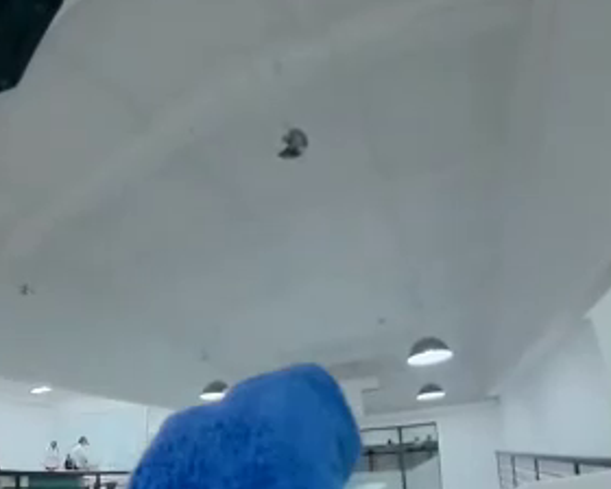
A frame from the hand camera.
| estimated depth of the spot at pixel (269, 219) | 3.33 meters. |
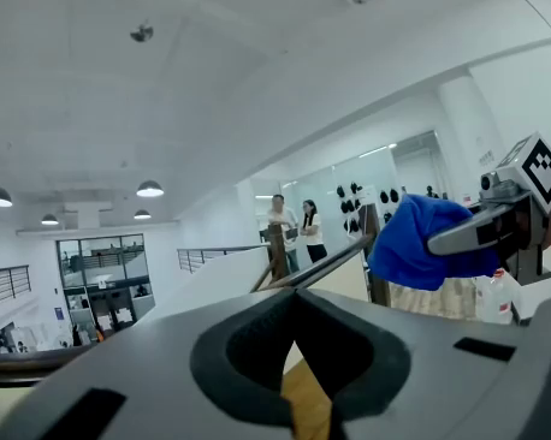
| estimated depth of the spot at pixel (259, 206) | 4.00 meters. |
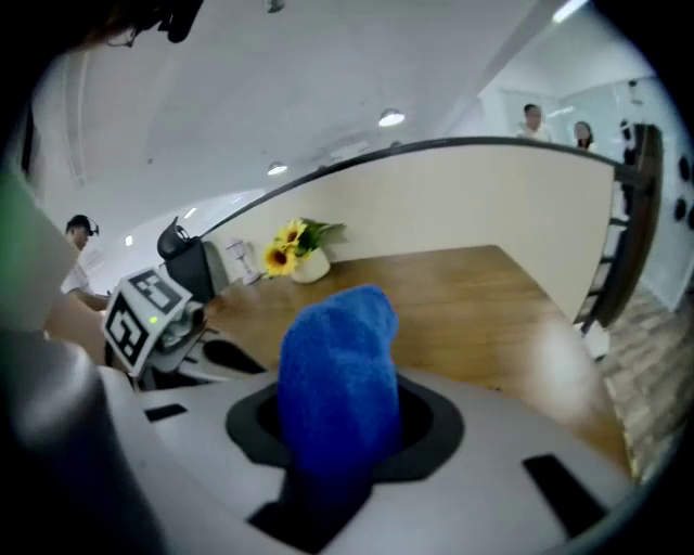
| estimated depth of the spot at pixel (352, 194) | 0.41 meters. |
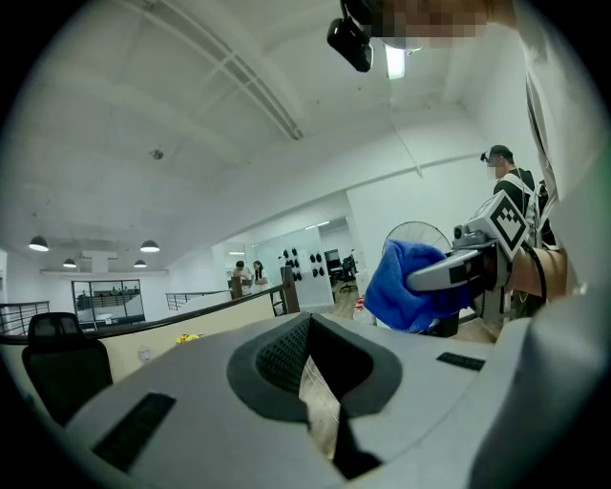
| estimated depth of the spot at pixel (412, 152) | 1.50 meters. |
